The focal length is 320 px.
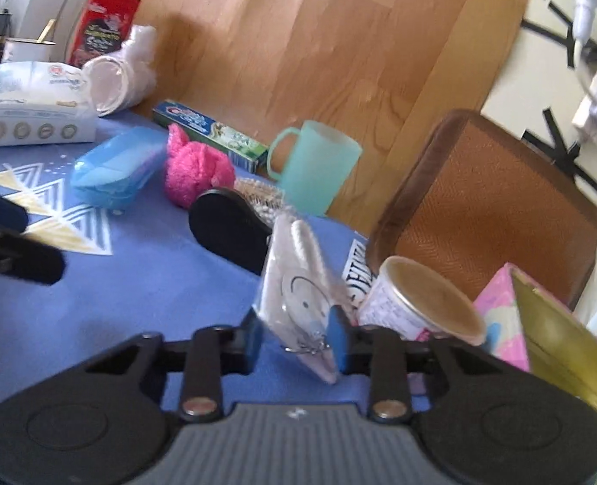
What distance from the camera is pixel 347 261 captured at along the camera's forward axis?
1.027ft

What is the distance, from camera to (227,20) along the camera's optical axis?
43.9 centimetres

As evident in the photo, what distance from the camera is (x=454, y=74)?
0.372m

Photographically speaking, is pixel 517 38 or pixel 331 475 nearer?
pixel 331 475

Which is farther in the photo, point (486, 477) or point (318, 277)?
point (318, 277)

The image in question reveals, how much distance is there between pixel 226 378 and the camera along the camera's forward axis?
14.2 centimetres

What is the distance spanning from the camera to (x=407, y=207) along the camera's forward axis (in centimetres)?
42.6

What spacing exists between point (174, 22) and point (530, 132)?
633 millimetres

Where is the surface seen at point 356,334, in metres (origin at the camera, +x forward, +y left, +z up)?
(0.096, -0.018, -0.029)

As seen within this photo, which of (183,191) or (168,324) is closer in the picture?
(168,324)

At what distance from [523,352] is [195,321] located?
0.183 meters

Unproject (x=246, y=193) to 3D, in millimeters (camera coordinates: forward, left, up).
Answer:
(292, 48, 45)

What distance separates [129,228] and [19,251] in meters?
0.118

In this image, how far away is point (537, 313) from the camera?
296mm

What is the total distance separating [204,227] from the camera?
222 millimetres

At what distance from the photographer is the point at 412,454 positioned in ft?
0.142

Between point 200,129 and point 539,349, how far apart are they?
548mm

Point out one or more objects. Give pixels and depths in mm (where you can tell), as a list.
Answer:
- clear plastic packet (299, 280)
- tan lid (422, 306): 174 mm
